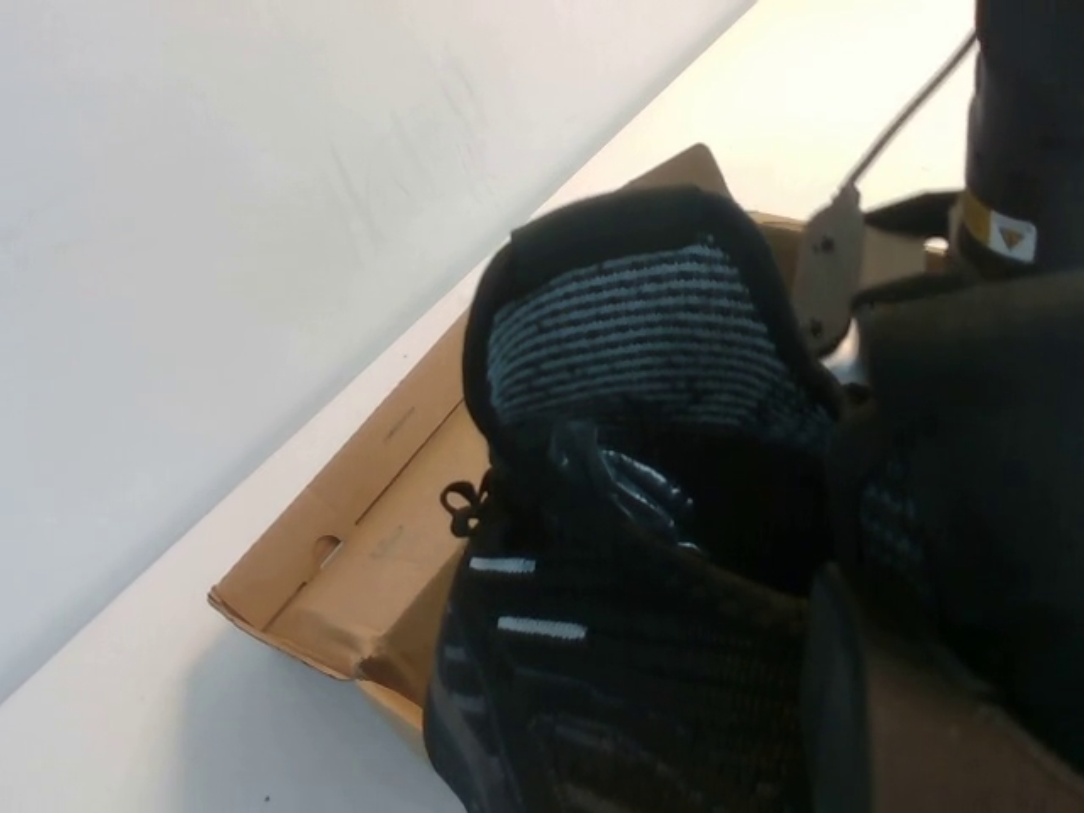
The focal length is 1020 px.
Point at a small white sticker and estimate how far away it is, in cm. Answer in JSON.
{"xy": [1013, 237], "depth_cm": 31.4}
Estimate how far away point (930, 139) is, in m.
0.737
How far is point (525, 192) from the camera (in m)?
0.856
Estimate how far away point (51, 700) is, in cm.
68.4
